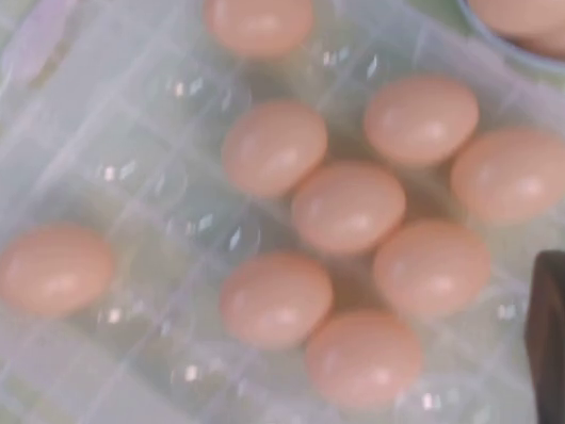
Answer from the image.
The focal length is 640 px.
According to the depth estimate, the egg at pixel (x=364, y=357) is 0.28 m from the camera.
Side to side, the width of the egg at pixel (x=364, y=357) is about 0.05 m.
